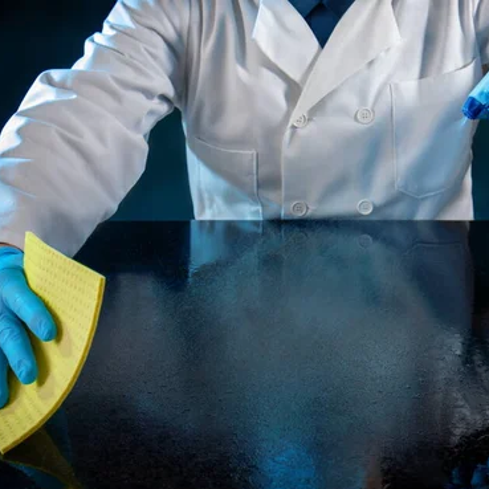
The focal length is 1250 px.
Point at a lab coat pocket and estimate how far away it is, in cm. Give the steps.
Pixel: (432, 131)
Endpoints: (419, 198), (445, 72)
Apparent size = sqrt((445 - 419)^2 + (198 - 72)^2) = 129 px
True size ≈ 18.4 cm
Distance from the camera = focal length * true size / apparent size = 1250 * 18.4 / 129 = 178.3 cm
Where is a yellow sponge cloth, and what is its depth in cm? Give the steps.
Pixel: (57, 354)
Endpoints: (4, 452), (76, 261)
Apparent size = sqrt((76 - 4)^2 + (452 - 261)^2) = 204 px
True size ≈ 17.1 cm
Distance from the camera = focal length * true size / apparent size = 1250 * 17.1 / 204 = 104.8 cm
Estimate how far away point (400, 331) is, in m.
1.220
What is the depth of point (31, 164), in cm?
146.7
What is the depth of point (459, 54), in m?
1.789
